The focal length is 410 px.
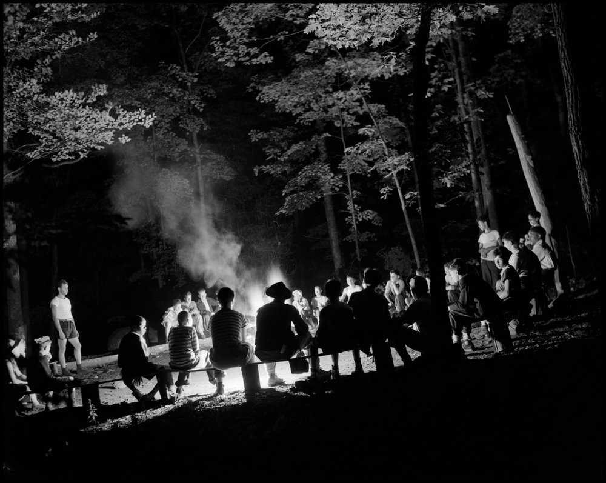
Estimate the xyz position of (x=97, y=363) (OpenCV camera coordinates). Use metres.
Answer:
(-5.86, 3.48, 11.64)

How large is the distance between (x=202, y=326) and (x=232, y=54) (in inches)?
363

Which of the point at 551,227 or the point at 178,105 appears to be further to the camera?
the point at 178,105

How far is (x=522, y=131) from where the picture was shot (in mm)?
13648

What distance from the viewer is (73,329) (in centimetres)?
1048

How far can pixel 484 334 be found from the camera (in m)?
8.72

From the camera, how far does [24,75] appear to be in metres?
10.9

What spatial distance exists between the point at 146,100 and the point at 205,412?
18.2 meters

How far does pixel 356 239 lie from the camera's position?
1769 centimetres

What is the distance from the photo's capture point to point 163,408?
6.55 metres

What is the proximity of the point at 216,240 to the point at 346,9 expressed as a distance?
17.8 m

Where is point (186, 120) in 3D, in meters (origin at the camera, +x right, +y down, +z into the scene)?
(-6.17, -6.41, 21.56)

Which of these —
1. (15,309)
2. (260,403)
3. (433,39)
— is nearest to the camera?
(260,403)

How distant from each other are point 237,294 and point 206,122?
10.4m

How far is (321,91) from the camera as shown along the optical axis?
16109mm

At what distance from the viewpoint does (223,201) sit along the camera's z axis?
84.0ft

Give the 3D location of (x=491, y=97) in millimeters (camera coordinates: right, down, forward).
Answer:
(6757, -5163, 14594)

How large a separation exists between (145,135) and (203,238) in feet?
22.5

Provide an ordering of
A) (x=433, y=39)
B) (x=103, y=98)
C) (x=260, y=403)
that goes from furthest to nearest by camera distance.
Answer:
(x=103, y=98) > (x=433, y=39) > (x=260, y=403)

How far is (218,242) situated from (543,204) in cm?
1645

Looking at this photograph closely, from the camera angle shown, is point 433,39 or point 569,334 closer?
point 569,334

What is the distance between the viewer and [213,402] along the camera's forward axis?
6.49m

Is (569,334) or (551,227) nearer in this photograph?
(569,334)
